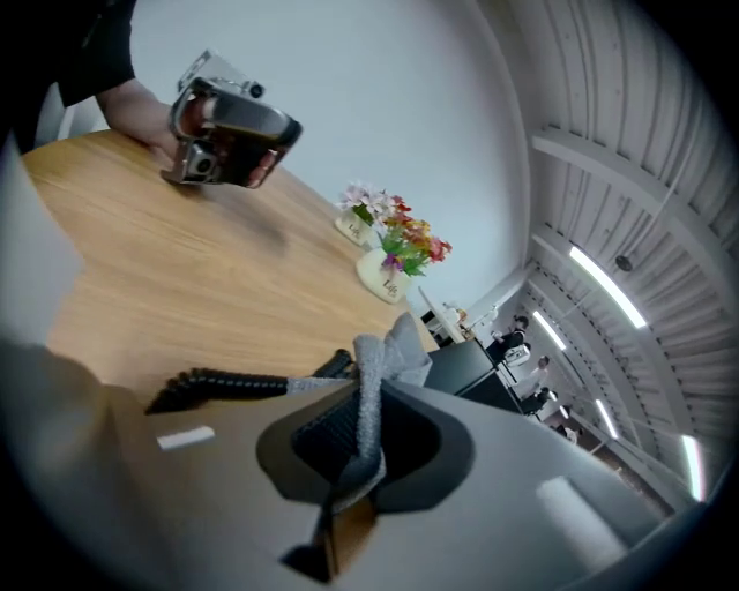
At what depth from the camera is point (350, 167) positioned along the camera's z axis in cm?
104.5

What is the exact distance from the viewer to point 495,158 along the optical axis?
1268 mm

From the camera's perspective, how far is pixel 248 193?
25.3 centimetres

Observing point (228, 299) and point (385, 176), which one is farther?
point (385, 176)

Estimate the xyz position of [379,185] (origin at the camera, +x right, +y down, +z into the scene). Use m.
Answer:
(0.067, -0.828, 1.207)

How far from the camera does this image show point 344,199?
19.19 inches

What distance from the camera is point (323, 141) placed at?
863 mm

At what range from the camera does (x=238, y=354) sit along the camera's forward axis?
0.312 ft

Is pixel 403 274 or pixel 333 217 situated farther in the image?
pixel 333 217

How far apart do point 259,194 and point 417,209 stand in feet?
4.848

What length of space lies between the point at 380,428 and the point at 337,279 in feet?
0.776

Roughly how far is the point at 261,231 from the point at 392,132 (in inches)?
51.00

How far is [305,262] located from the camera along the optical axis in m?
0.247

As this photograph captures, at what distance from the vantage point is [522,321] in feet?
8.388

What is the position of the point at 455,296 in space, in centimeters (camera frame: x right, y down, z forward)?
(152.5, 4.6, 295.0)

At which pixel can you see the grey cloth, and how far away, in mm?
(372, 399), 90 mm

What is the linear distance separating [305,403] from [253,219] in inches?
9.97
